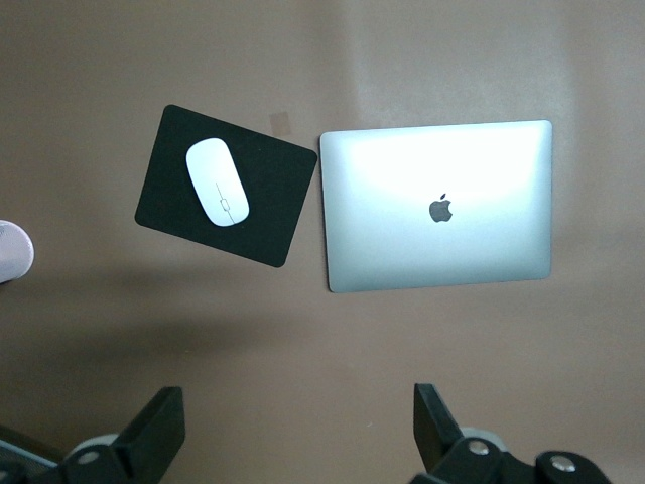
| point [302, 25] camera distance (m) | 0.49 |
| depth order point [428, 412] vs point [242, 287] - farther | point [242, 287] |
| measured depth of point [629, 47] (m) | 0.50 |
